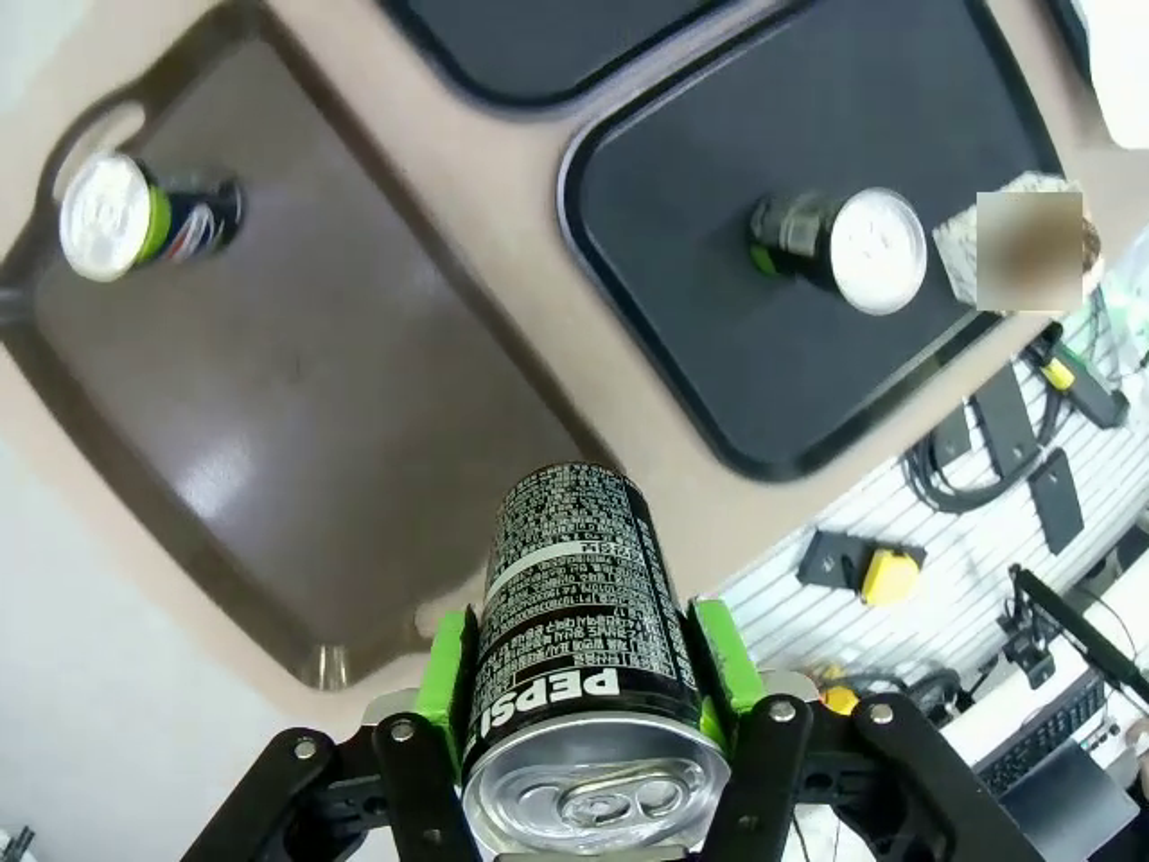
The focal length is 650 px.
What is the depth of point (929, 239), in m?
0.381
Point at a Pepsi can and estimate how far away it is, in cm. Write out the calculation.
Pixel: (570, 622)
Edges: (474, 666), (690, 650)
Apparent span = √((690 − 474)² + (666 − 650)²) = 217 px
Actual span ≈ 4.2 cm
Depth = focal length × actual span ÷ apparent span = 650 × 4.2 ÷ 217 = 12.6 cm
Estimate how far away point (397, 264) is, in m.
0.349
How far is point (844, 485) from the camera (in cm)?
45.0
